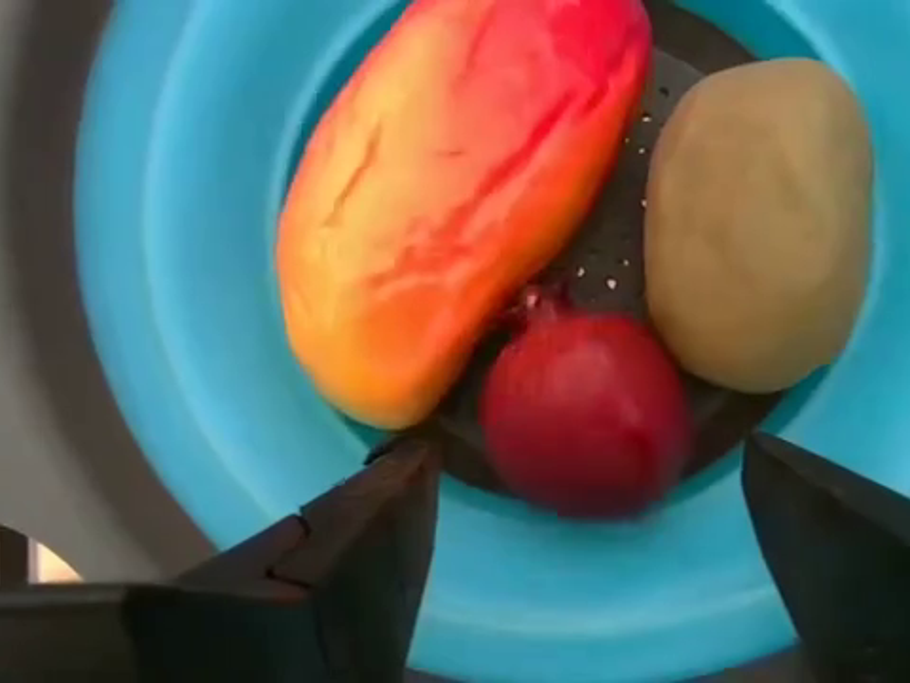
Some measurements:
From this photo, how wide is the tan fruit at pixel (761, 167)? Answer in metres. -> 0.043
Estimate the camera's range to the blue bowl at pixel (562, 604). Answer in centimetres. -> 11.7
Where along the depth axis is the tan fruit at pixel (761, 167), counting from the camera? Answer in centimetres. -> 11.8
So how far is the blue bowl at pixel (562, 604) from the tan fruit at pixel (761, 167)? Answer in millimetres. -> 92
